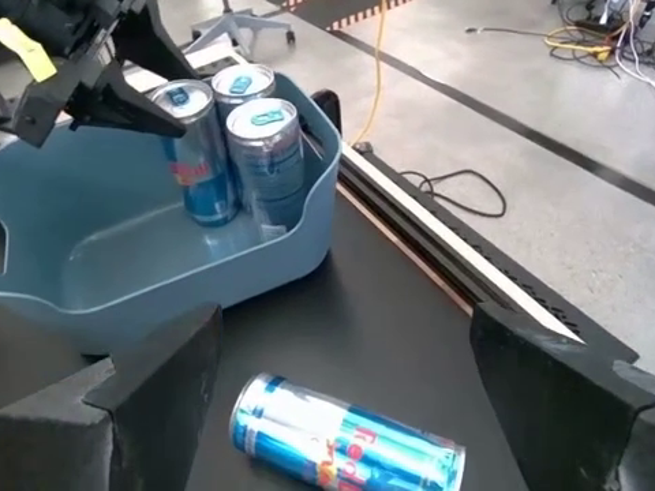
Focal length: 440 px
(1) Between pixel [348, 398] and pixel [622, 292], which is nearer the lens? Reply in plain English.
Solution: Pixel [622, 292] and pixel [348, 398] differ in depth, and the closer of them is pixel [348, 398].
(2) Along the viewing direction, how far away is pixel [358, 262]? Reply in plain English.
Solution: The range from the camera to pixel [358, 262] is 0.406 meters.
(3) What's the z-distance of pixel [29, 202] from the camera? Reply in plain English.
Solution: As far as I can tell, pixel [29, 202] is 0.375 meters from the camera.
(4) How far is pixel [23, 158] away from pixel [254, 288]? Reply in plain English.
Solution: The direct distance between pixel [23, 158] and pixel [254, 288] works out to 0.230 meters.
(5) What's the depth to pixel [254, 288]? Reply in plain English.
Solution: The estimated depth of pixel [254, 288] from the camera is 0.364 meters.
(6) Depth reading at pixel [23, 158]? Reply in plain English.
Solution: The distance from the camera to pixel [23, 158] is 0.365 meters.
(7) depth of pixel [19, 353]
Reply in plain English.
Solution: From where the picture was taken, pixel [19, 353] is about 0.364 meters away.
